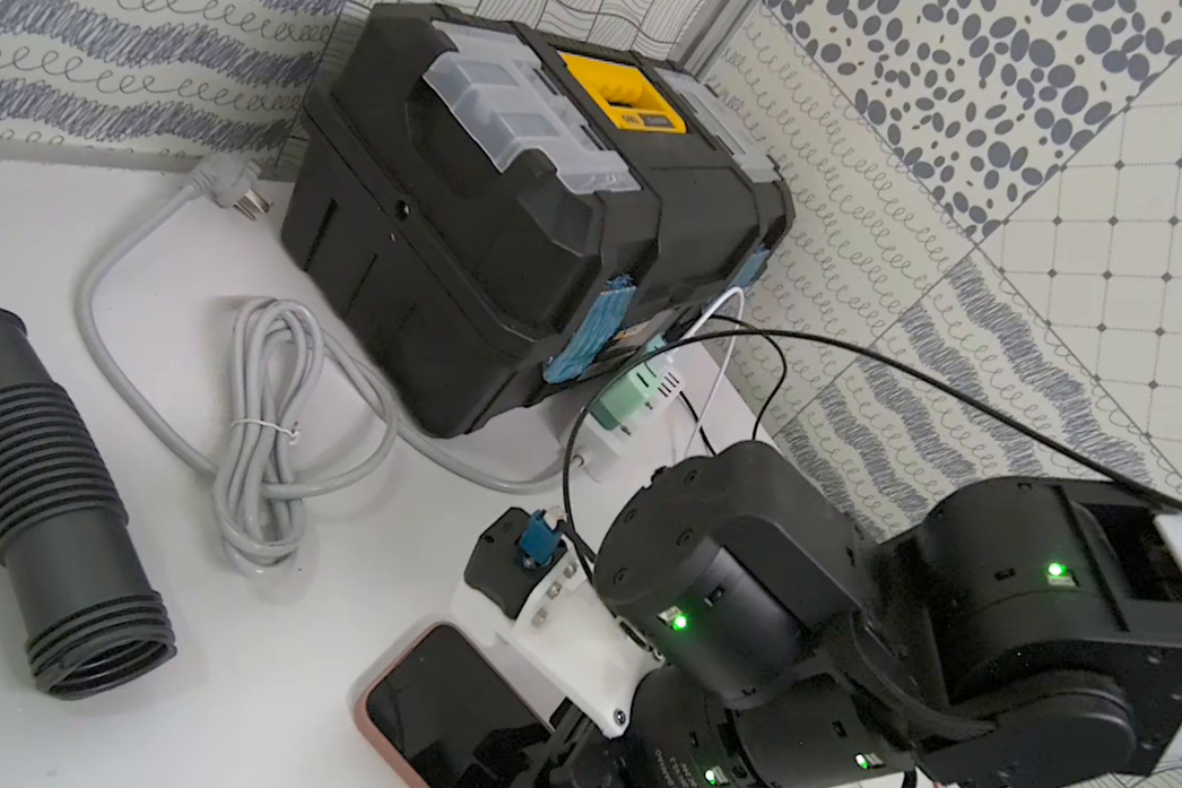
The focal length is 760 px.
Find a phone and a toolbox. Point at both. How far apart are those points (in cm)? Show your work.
Phone: at (452, 729), depth ≈ 38.3 cm
Toolbox: at (536, 197), depth ≈ 41.3 cm
Gap in the image plane ≈ 26.3 cm
Depth gap = 41.3 - 38.3 = 3.0 cm
Distance = sqrt(gap in the image plane^2 + depth gap^2) = sqrt(26.3^2 + 3.0^2) = 26.5 cm
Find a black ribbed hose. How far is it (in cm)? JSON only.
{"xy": [45, 493], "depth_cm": 30.5}
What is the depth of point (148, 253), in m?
0.458
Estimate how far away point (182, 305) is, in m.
0.449
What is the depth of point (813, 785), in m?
0.269
